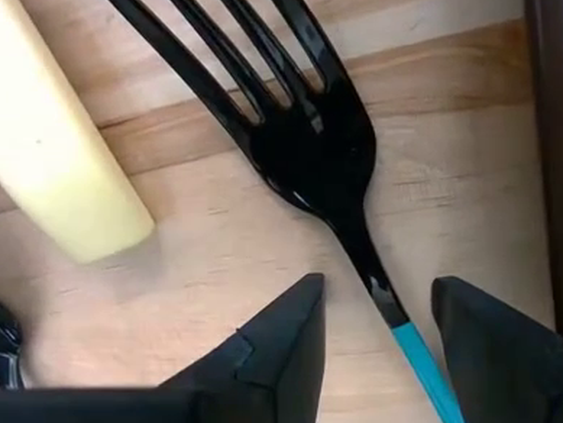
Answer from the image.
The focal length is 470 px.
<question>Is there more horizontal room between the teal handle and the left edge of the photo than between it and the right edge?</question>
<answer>Yes.</answer>
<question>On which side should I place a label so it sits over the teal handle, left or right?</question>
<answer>Right.</answer>
